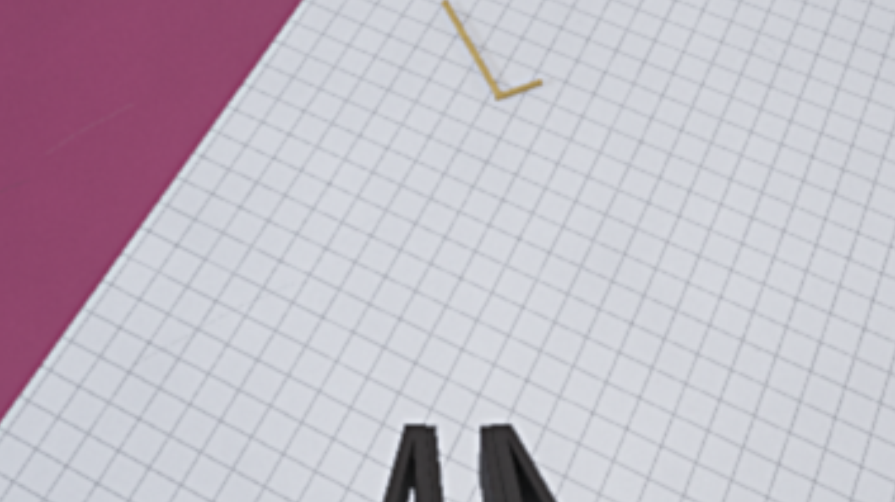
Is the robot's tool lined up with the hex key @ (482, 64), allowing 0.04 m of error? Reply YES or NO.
YES
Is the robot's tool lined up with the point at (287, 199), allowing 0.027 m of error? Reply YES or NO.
NO
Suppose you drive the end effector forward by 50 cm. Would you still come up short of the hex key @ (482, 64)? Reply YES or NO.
NO
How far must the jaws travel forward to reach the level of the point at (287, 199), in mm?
The remaining forward travel before the fingers are even with the point at (287, 199) is 208 mm.
